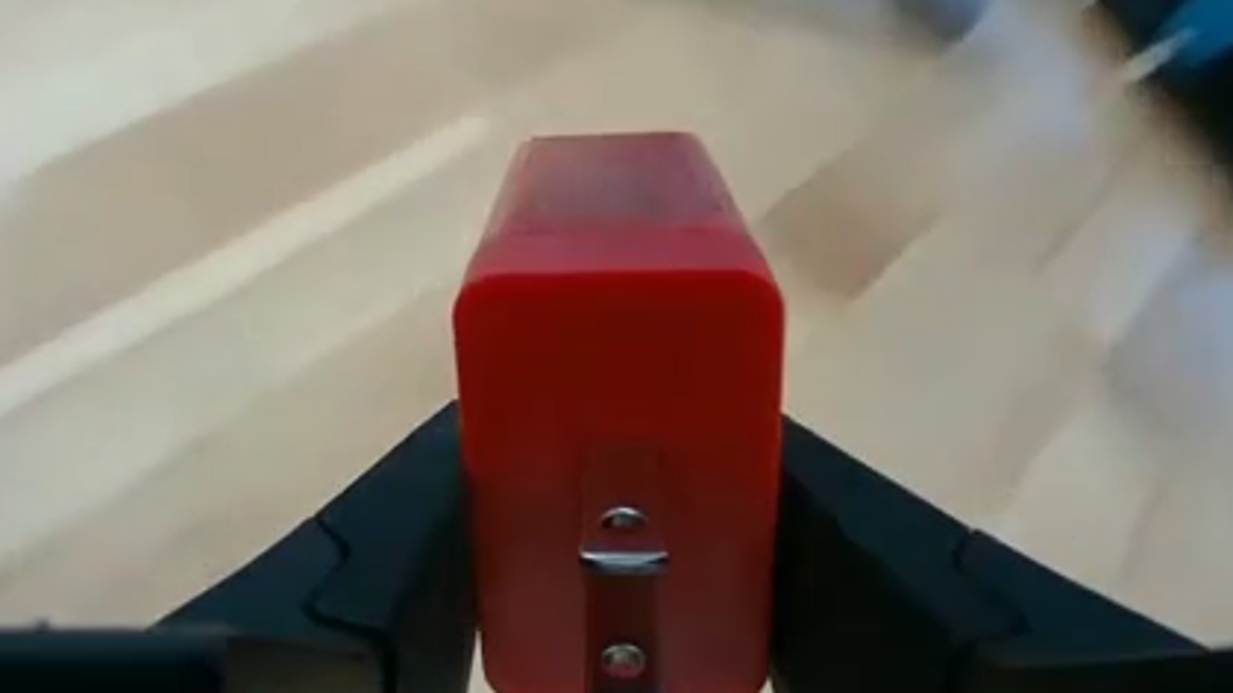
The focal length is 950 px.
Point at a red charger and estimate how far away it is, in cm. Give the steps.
Position in the image: (620, 298)
Endpoints: (462, 424), (779, 424)
Span in the image = 779 - 462 = 317 px
Real span ≈ 2.7 cm
Distance from the camera = focal length * real span / span in the image = 950 * 2.7 / 317 = 8.1 cm
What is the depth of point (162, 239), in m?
0.274
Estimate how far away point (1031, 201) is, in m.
0.429
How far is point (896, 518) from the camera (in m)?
0.076
